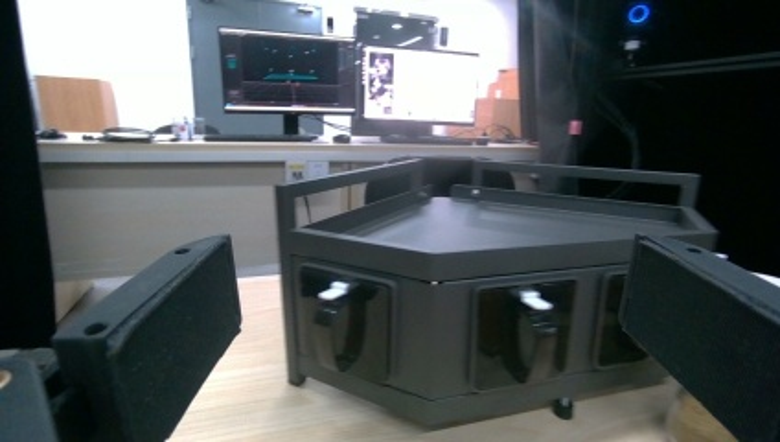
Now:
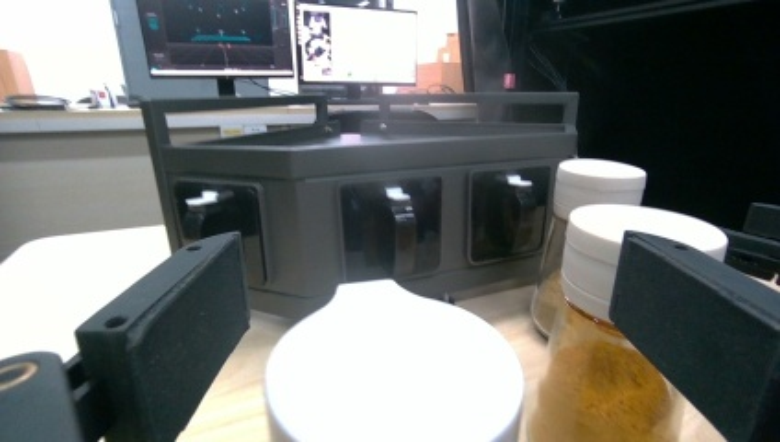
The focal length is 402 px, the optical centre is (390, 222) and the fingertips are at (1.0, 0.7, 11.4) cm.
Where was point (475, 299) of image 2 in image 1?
[592, 400]
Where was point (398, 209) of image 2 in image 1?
[538, 319]
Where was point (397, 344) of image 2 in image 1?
out of view
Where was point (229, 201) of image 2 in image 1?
[354, 291]
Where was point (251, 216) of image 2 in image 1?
[368, 302]
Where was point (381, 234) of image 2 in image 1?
[510, 338]
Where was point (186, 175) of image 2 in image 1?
[314, 261]
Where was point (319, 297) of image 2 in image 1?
[442, 400]
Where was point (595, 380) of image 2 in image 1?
out of view
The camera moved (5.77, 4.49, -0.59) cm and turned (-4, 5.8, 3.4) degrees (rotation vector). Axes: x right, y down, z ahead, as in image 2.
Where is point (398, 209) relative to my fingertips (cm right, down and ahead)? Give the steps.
Match in image 1: (538, 319)
Lens distortion: small
Without the rotation = (538, 319) rotated by (4, -5.8, -3.4) degrees = (496, 280)
Shift in x = 496 - 398 = 98 px
Pixels from centre = 496 - 390 = 106 px
Depth = (focal length × move right - pixels from centre × move ahead) / shift = (402 × 5.77 - 106 × (-0.59)) / 98 = (2319.54 - (-62.54)) / 98 = 2382.08 / 98 = 24.3 cm
Right of the camera = (x - centre x) × depth / focal length = (398 - 390) × 24.3 / 402 = 0.5 cm
Down from the camera = (y - centre y) × depth / focal length = (209 - 222) × 24.3 / 402 = -0.8 cm
From the fingertips = (right, down, depth) - fingertips = (0.5, -0.8, 24.3) - (1.0, 0.7, 11.4) = (-0.5, -1.5, 12.9) cm
Between the fingers? no
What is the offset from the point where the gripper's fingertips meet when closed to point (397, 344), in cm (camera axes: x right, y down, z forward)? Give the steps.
Match in image 1: out of view, so can't triangulate
Depth ≈ 8.6 cm
Right of the camera = (x - centre x) × depth / focal length = (397 - 390) × 8.6 / 402 = 0.1 cm
Down from the camera = (y - centre y) × depth / focal length = (344 - 222) × 8.6 / 402 = 2.6 cm
From the fingertips = (right, down, depth) - fingertips = (0.1, 2.6, 8.6) - (1.0, 0.7, 11.4) = (-0.9, 1.9, -2.8) cm
Between the fingers? maybe
